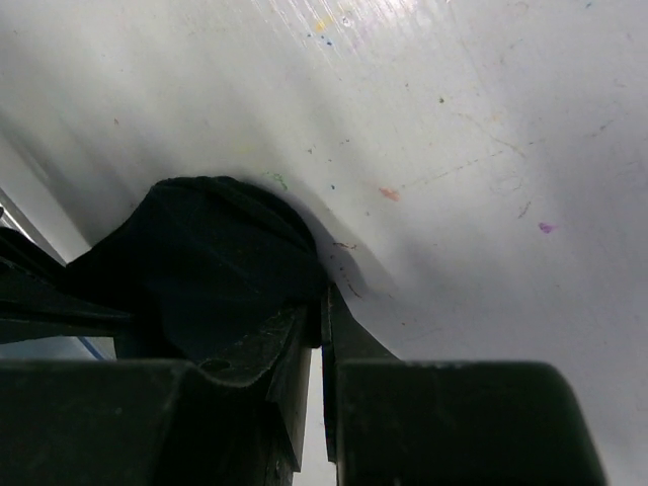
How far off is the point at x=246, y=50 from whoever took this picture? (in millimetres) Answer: 111 mm
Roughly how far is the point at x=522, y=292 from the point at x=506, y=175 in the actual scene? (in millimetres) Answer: 35 mm
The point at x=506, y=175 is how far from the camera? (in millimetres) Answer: 95 mm
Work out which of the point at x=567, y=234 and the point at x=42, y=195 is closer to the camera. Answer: The point at x=567, y=234
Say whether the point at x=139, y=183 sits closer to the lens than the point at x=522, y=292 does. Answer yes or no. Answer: No
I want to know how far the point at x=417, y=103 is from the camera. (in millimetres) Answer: 96 mm
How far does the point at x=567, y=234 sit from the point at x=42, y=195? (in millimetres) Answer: 268 mm
